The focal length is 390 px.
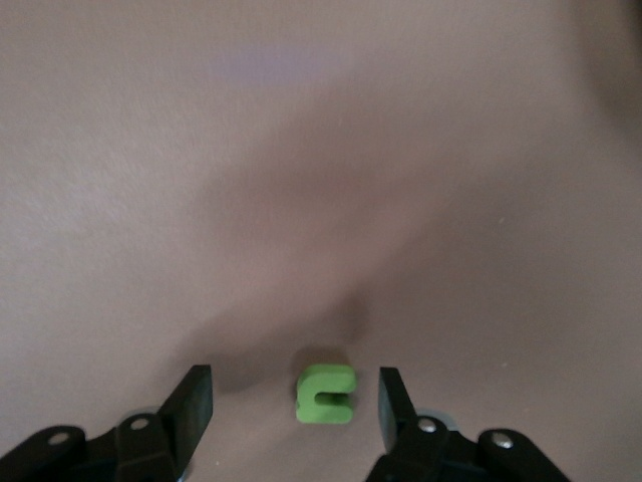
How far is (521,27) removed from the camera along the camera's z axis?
151 millimetres

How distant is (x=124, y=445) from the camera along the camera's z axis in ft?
0.339

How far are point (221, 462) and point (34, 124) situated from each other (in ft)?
0.513

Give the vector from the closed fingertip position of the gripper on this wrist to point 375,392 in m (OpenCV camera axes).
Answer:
(0.034, 0.007, 0.009)

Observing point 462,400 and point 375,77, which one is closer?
point 375,77

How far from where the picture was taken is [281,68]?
5.74 inches

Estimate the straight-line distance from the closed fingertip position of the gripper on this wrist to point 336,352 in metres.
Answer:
0.021

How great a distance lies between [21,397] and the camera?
157mm

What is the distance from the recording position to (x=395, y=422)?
117 millimetres

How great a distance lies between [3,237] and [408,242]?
6.23 inches

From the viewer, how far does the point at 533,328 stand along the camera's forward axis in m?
0.175

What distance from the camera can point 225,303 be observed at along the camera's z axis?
0.159 metres

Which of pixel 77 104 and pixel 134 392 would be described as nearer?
pixel 77 104

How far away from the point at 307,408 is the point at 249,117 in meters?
0.121

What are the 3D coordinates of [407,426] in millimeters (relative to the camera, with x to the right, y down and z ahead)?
(24, 53, 112)

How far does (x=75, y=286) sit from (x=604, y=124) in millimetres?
226

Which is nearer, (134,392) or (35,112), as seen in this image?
(35,112)

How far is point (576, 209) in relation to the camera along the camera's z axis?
16.7 centimetres

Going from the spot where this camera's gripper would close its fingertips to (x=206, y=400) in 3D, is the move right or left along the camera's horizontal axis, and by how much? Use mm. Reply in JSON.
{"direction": "left", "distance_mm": 34}

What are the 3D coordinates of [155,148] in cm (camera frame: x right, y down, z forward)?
(-6.3, -3.6, 14.6)

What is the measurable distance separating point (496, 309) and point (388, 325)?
0.160ft

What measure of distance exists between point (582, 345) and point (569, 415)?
0.035m

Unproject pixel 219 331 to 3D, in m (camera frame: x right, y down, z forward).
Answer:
(-0.043, 0.037, 0.161)

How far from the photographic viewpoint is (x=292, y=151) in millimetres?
151

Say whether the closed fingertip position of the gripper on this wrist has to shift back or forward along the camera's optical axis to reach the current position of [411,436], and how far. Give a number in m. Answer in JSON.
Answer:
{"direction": "back", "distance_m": 0.057}
